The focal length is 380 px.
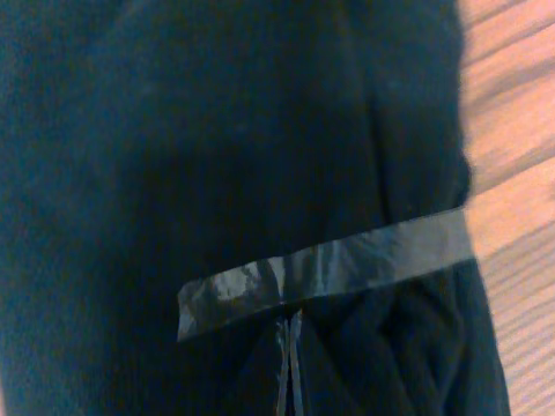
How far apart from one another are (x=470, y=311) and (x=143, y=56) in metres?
0.138

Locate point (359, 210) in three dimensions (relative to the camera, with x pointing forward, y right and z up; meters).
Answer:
(0.124, 0.027, -0.001)

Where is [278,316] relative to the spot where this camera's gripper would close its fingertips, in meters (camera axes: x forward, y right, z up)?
(0.027, -0.002, -0.001)

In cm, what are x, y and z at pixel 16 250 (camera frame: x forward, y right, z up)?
(12.5, -8.6, -1.4)

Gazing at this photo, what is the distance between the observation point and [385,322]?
120mm

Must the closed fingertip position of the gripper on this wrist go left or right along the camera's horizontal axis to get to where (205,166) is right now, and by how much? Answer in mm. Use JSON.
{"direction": "left", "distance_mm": 26}

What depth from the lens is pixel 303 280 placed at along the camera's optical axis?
123 millimetres

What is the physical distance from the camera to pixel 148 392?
12.0 centimetres

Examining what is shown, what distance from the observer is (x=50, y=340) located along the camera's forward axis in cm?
12.2

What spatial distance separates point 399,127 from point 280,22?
54 millimetres

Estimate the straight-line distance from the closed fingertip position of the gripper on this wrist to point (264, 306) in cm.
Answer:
2.8

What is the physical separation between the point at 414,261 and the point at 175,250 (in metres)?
0.079

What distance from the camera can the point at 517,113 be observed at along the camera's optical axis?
0.414ft

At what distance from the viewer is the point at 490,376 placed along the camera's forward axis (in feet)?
0.390

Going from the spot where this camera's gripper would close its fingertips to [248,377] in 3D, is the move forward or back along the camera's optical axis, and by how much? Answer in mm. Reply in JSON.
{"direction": "back", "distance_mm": 32}

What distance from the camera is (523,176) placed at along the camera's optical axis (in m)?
0.125

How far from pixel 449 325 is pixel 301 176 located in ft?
0.224

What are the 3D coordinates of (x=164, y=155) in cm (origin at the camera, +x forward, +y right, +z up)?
(12.5, -3.7, 1.7)

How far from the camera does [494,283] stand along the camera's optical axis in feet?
0.401

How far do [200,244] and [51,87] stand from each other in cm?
7.3

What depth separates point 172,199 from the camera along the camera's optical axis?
0.125 meters

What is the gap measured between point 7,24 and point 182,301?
0.110 m
